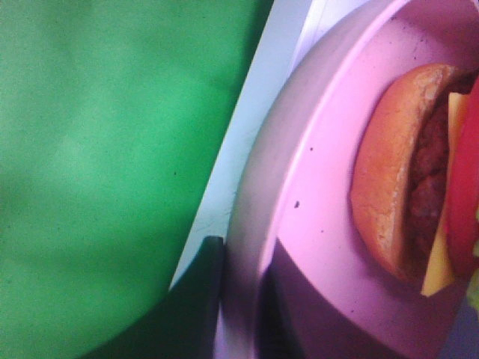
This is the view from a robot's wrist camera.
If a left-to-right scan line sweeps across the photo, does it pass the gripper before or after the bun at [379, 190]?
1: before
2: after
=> 1
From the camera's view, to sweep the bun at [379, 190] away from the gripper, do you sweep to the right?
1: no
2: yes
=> 2
